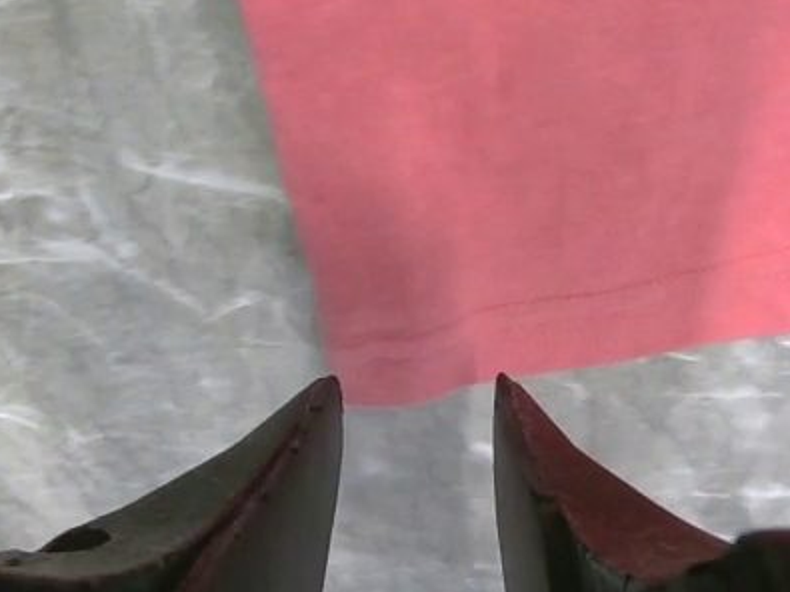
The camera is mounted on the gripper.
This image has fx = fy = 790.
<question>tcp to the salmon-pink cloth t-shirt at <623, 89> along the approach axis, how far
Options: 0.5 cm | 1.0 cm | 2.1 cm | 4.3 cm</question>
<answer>4.3 cm</answer>
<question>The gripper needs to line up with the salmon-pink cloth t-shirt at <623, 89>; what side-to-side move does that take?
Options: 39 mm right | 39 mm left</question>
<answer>39 mm right</answer>
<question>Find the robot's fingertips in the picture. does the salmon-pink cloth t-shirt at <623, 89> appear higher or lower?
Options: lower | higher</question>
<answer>higher</answer>
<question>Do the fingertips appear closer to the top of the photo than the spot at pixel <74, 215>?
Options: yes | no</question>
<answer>no</answer>
